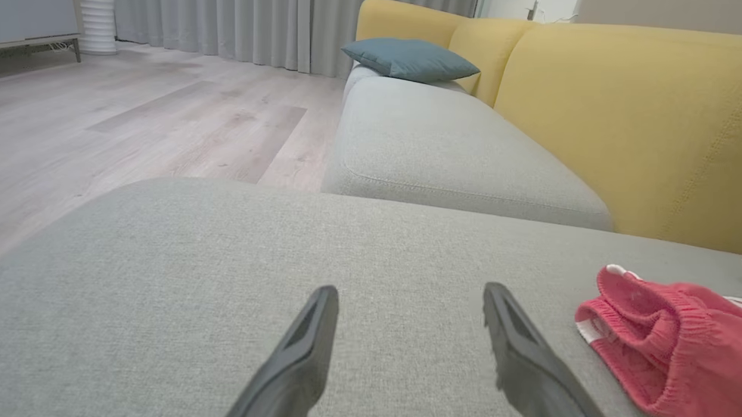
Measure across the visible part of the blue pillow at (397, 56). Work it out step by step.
Actual size ≈ 65.0 cm
Edges: (342, 48), (479, 70)
Size in the image = √((479 - 342)² + (70 - 48)²) = 139 px
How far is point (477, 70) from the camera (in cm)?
170.1
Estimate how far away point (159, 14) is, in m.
2.998
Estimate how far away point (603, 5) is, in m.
1.412
